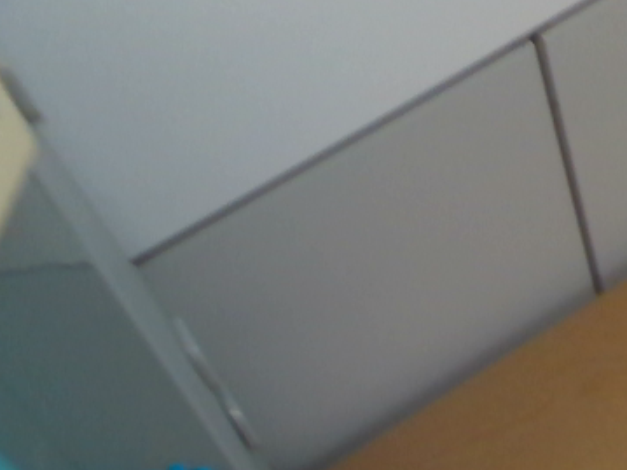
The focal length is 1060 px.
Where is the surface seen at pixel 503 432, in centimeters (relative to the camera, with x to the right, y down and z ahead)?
(10.7, 11.1, 58.9)

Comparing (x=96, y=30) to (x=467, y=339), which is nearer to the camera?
(x=96, y=30)

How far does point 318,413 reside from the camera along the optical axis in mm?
575

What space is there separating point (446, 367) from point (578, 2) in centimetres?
21.8

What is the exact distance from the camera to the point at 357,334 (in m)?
0.557

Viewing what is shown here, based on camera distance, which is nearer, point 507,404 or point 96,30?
point 96,30

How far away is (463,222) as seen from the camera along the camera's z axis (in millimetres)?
548

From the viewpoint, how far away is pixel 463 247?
1.833 feet

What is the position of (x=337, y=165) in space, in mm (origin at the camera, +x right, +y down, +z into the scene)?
(11, -32, 496)

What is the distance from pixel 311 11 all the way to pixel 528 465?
27.3 centimetres

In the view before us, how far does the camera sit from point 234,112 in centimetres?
45.7

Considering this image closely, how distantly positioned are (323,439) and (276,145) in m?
0.192

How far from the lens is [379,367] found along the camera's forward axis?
0.578 m

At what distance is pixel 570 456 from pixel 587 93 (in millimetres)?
192

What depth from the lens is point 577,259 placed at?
60.5cm

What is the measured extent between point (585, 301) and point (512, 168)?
0.425 feet

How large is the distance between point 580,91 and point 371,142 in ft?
0.387

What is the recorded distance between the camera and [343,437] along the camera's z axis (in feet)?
1.952

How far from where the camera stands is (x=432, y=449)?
597 millimetres

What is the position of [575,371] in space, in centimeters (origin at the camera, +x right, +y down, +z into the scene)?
(15.0, 7.8, 60.0)
